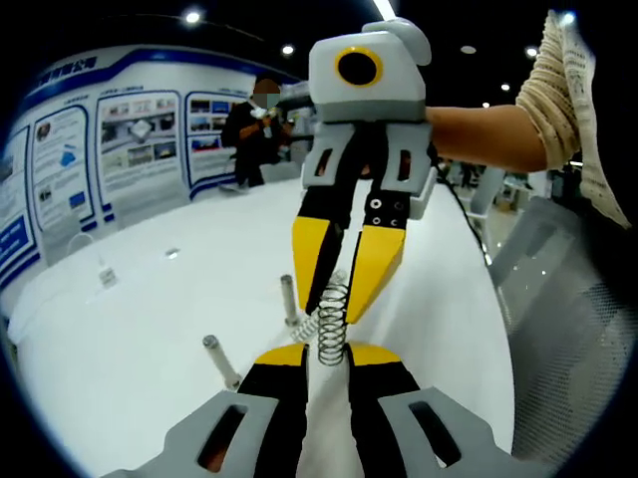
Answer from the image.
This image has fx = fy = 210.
Compute the depth of the point at (184, 170) in camera coordinates. Answer in a sentence. Along the camera's viewing axis, the point at (184, 170) is 1.74 m out.
Next: the point at (315, 93) or the point at (206, 148), which is closer to the camera? Answer in a sentence. Of the point at (315, 93) and the point at (206, 148), the lower depth value goes to the point at (315, 93).
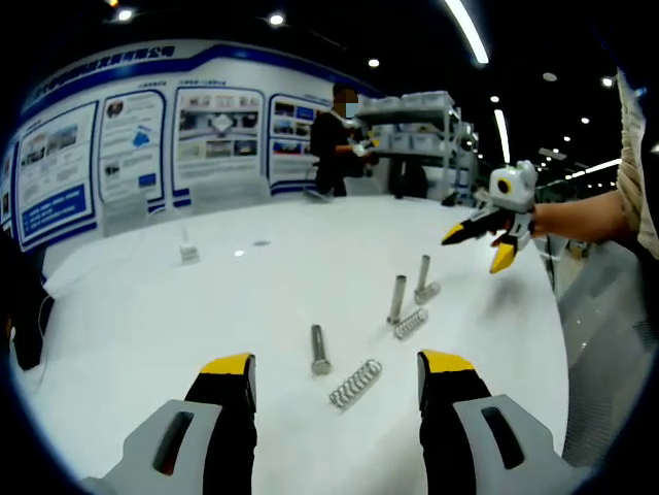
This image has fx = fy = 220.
Compute the depth of the point at (274, 278) in camera coordinates. Answer in a sentence. Along the camera's viewing axis, the point at (274, 278) is 0.33 m out.
Next: the point at (335, 439) or the point at (407, 354), which is closer to the camera? Answer in a sentence. Of the point at (335, 439) and the point at (407, 354), the lower depth value goes to the point at (335, 439).
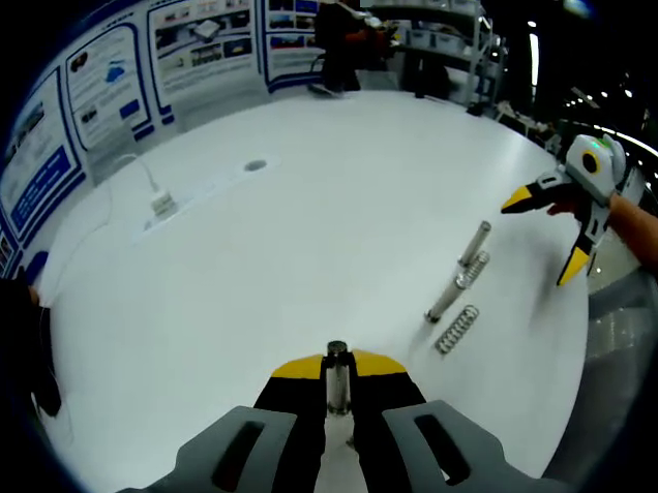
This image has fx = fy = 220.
Compute the depth of the point at (404, 286) in camera coordinates. Answer in a sentence. Along the camera's viewing axis, the point at (404, 286) is 0.19 m out.
Next: the point at (250, 76) or the point at (308, 224), which is closer to the camera? Answer in a sentence. Of the point at (250, 76) and the point at (308, 224), the lower depth value goes to the point at (308, 224).
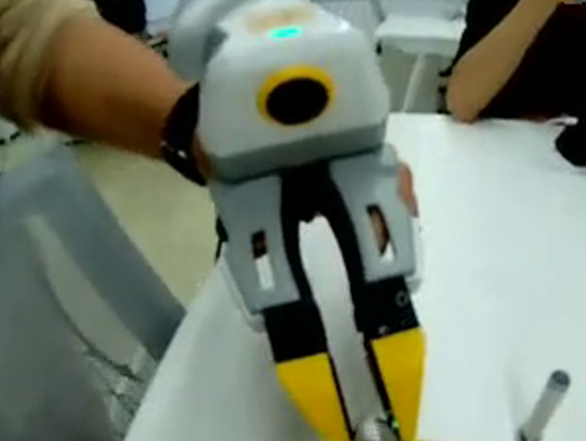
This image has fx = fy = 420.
Compute the depth of the point at (472, 384) in camera coordinates. Answer in a sentence. Along the camera's viewing axis, the point at (472, 384) is 0.22 m out.
Next: the point at (122, 60) or the point at (508, 178), which is closer to the camera? Answer in a sentence. Of the point at (122, 60) and the point at (508, 178), the lower depth value goes to the point at (122, 60).
